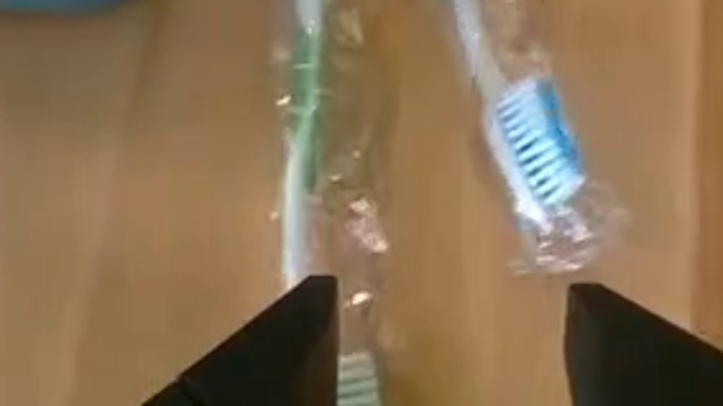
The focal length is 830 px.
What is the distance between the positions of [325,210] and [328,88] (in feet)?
0.099

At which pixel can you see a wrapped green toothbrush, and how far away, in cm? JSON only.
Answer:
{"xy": [315, 144], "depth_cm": 19.2}

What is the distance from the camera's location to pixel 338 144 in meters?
0.195

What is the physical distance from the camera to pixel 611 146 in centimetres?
19.1

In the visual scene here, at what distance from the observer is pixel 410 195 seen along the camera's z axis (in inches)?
7.52

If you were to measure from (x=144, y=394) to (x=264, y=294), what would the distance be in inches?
1.34

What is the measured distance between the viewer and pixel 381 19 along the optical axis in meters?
0.202

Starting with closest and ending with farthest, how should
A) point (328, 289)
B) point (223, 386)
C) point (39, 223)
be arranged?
point (223, 386) < point (328, 289) < point (39, 223)

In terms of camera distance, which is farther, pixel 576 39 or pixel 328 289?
pixel 576 39

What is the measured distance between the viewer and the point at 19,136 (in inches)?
7.89

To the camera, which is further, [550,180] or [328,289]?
[550,180]

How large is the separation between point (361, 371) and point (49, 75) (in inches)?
4.15

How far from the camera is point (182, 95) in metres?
0.201

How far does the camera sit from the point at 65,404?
0.184 meters

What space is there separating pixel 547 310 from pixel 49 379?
0.367 ft

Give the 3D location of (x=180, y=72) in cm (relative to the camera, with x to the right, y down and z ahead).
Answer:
(-4.4, -3.2, 20.2)

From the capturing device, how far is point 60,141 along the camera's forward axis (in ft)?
0.655

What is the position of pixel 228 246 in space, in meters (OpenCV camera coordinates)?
(-0.030, 0.010, 0.191)
